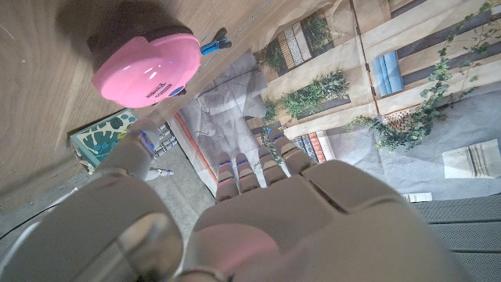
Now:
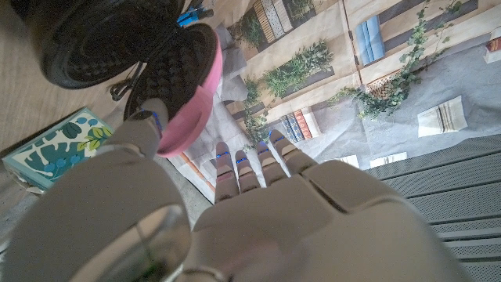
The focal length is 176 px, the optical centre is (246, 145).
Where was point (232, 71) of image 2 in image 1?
[254, 91]
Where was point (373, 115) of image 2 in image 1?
[390, 147]
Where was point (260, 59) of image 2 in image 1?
[279, 83]
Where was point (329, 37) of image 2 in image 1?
[346, 67]
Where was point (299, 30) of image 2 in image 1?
[317, 60]
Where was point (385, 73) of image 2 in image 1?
[404, 106]
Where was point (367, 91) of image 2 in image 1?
[385, 122]
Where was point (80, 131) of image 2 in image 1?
[122, 124]
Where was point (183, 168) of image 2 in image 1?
[203, 173]
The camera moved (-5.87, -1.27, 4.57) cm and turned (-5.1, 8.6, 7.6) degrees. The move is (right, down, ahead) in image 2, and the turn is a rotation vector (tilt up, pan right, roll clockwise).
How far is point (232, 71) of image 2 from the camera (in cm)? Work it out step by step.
In image 1: (254, 91)
Lens distortion: small, but non-square pixels can throw off triangulation
Estimated depth ≈ 71.9 cm
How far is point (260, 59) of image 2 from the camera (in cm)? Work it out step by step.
In image 1: (279, 83)
Lens distortion: small, but non-square pixels can throw off triangulation
Estimated depth ≈ 65.4 cm
